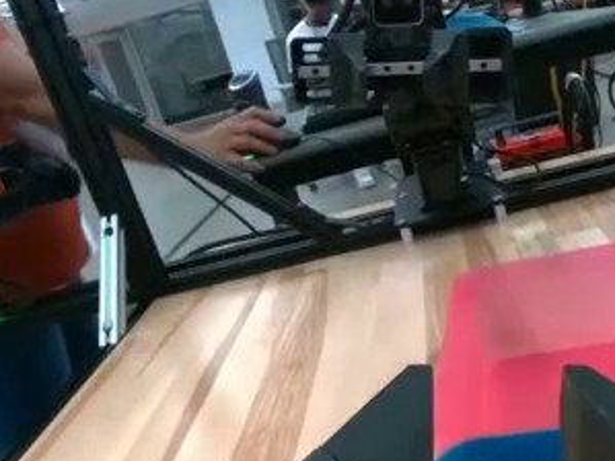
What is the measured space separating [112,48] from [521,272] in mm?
4731

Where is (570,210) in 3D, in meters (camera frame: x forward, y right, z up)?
(0.757, 0.313, 0.024)

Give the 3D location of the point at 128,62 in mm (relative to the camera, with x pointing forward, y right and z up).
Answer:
(4828, -1169, 1115)

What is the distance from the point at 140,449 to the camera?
528mm

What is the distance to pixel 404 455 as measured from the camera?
0.074 metres

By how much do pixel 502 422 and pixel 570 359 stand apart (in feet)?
0.277

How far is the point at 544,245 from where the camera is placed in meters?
0.682

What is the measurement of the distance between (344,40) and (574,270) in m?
0.262

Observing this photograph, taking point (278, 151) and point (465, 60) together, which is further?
point (278, 151)

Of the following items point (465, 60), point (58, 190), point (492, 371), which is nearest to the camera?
point (492, 371)

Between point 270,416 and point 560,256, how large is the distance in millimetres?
249

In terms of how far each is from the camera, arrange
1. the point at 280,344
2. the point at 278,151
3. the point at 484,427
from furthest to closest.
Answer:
the point at 278,151, the point at 280,344, the point at 484,427

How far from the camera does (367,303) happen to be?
673 mm

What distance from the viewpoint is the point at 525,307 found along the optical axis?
45.8 cm

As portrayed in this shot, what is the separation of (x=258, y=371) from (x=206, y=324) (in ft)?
0.571

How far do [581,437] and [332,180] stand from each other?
1.181 meters

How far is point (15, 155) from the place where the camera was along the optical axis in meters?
0.957

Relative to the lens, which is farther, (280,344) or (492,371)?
(280,344)

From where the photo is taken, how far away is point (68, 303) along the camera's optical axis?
90.1cm

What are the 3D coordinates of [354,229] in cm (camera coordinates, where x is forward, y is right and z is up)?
(86.7, 6.4, 0.0)

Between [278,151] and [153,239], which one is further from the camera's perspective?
[278,151]

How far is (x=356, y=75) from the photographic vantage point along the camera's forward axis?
540mm

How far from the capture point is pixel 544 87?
50.69 inches
